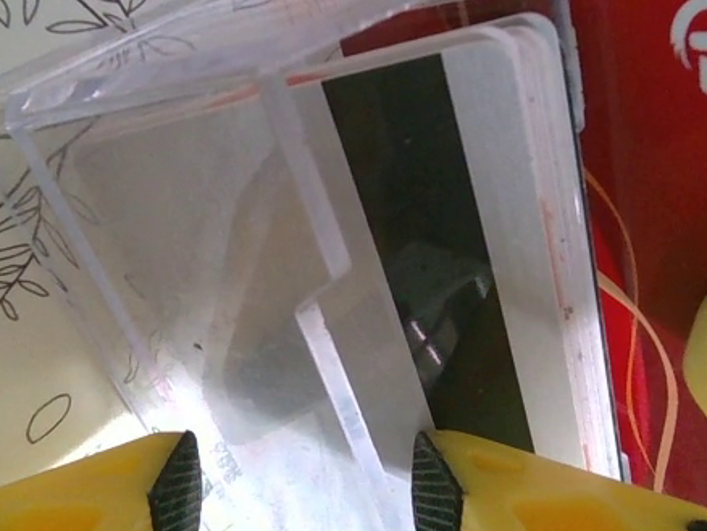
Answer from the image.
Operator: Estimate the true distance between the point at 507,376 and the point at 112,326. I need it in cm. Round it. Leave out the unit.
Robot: 6
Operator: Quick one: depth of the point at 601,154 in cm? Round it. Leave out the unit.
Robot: 8
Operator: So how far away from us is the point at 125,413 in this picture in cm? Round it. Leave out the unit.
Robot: 10
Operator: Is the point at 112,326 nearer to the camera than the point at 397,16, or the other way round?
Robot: point at 397,16
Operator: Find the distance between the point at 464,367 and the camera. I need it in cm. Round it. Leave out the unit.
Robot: 8
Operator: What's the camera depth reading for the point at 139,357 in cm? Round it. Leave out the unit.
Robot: 10
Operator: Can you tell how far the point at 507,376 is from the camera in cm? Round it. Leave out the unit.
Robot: 8
